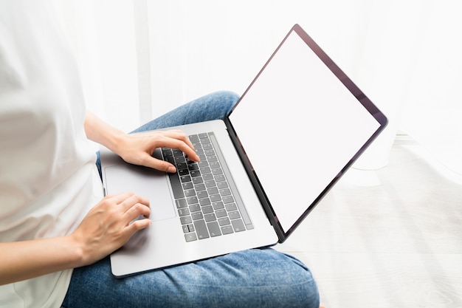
1. Estimate the laptop lid's real width, not how big it looks in the image.
0.296 meters
2. How far is the trackpad from me, looking through this camera?
1.012 meters
